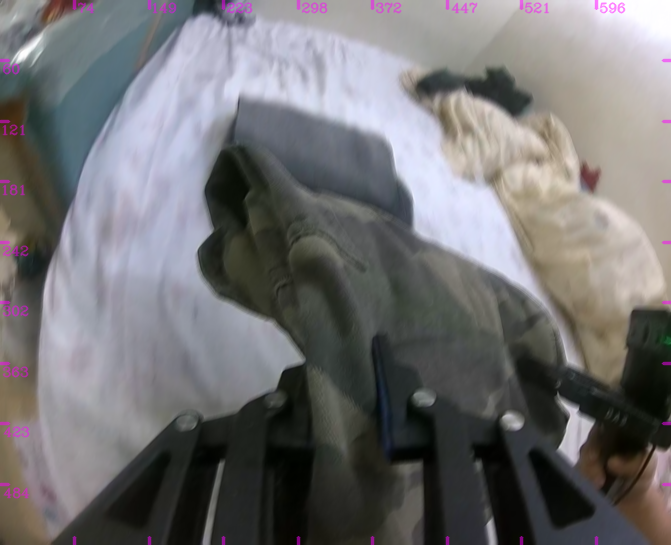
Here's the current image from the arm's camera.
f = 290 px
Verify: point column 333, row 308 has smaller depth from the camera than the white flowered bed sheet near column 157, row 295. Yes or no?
Yes.
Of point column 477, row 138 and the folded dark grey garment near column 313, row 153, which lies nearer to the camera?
folded dark grey garment near column 313, row 153
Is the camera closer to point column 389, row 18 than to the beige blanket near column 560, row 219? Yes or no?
No.
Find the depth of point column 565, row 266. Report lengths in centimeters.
58.0
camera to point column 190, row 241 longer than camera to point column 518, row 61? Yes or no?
No.
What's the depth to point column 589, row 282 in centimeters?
52.6
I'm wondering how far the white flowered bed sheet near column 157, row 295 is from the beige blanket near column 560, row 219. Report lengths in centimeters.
85.7
